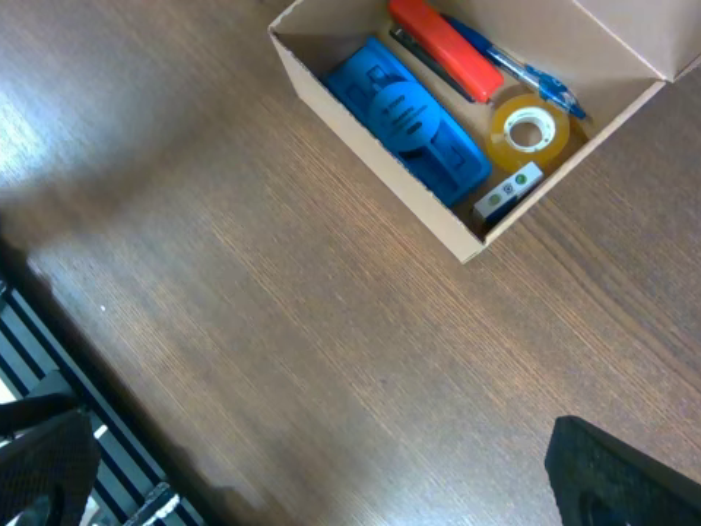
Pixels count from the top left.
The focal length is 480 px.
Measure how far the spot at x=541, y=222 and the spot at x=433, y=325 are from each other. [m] about 0.112 meters
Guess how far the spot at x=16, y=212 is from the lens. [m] about 0.413 meters
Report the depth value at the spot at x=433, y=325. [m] about 0.365 meters
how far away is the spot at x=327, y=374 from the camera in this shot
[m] about 0.369 meters
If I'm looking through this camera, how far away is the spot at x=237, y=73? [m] about 0.404 meters
